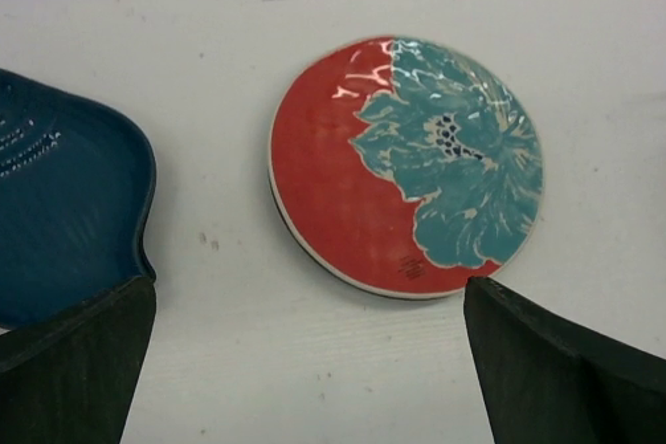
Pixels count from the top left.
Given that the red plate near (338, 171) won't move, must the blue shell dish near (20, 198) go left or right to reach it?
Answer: right
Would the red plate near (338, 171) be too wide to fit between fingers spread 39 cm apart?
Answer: no
